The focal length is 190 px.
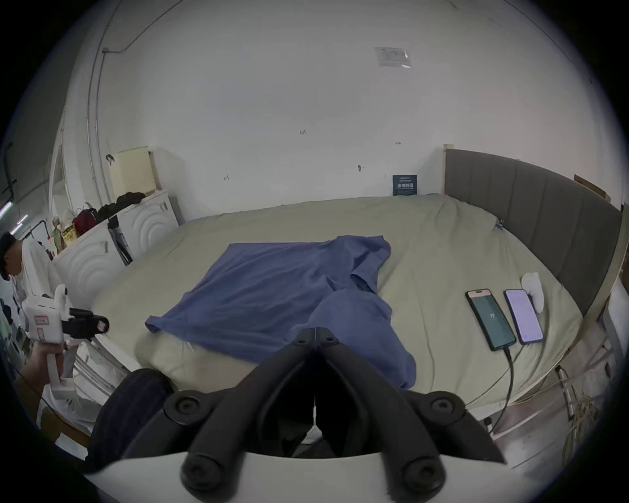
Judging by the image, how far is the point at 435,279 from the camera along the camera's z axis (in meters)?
0.396

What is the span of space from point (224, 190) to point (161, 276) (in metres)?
0.920

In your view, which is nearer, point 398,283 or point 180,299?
point 398,283

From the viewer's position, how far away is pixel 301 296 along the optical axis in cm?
42.2

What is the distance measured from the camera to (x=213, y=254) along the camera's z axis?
70.6 cm

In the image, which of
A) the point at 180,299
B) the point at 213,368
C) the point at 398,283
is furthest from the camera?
the point at 180,299

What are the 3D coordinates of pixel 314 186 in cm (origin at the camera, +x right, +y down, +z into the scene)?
(-0.2, -44.9, 122.2)

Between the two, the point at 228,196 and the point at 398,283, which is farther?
the point at 228,196

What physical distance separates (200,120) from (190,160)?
0.345 m

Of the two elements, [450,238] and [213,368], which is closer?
[213,368]

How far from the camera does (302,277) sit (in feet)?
1.592

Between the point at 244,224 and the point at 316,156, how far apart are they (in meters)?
0.641

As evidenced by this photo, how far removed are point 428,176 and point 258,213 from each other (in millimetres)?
1176

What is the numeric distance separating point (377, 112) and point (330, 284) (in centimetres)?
113.2

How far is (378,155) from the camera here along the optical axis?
1.063 metres

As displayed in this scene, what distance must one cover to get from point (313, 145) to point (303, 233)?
2.322 feet

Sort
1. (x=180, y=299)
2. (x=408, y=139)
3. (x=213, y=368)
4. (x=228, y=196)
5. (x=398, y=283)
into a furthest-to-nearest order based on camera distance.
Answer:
(x=228, y=196)
(x=408, y=139)
(x=180, y=299)
(x=398, y=283)
(x=213, y=368)

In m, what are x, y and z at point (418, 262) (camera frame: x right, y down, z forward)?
(0.288, 0.029, 0.464)

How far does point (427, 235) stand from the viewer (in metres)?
0.570

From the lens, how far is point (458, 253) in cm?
44.9

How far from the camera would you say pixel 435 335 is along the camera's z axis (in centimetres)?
27.9

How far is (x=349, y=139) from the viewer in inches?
40.86

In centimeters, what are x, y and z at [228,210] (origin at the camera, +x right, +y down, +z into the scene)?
(-70.8, -34.2, 139.6)
